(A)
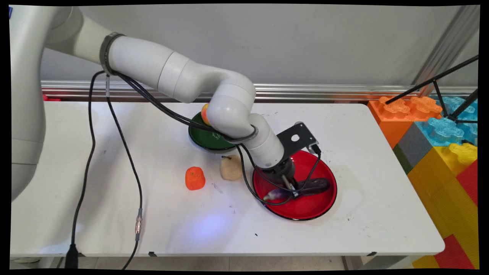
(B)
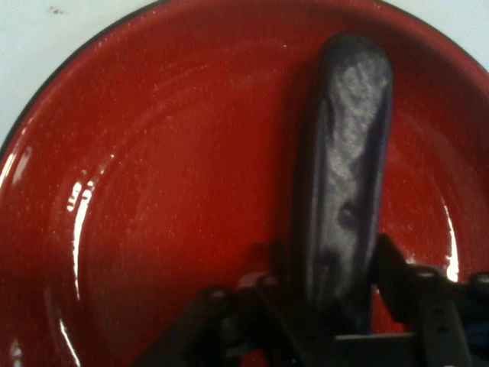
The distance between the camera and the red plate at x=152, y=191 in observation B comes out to 22 cm.
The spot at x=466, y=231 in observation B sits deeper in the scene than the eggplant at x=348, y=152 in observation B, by 5 cm.
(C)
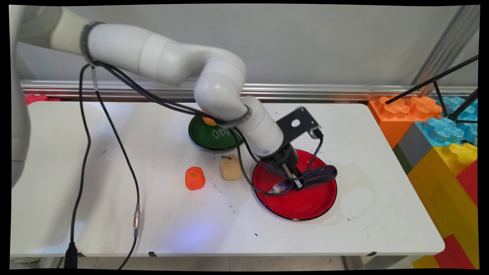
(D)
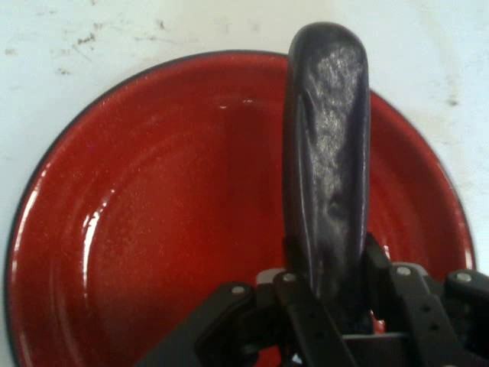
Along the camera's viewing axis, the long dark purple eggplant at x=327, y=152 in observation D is 17 cm out.
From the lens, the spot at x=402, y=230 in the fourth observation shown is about 28 cm away.
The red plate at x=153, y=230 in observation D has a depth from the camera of 27 cm.
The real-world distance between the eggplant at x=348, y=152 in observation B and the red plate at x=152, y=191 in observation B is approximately 10 cm.
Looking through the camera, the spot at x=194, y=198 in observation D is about 28 cm away.
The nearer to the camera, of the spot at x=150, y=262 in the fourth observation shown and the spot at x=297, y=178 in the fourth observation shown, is the spot at x=297, y=178 in the fourth observation shown.
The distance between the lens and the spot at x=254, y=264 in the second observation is 22 cm.
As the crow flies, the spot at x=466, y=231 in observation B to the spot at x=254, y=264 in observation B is 10 cm.
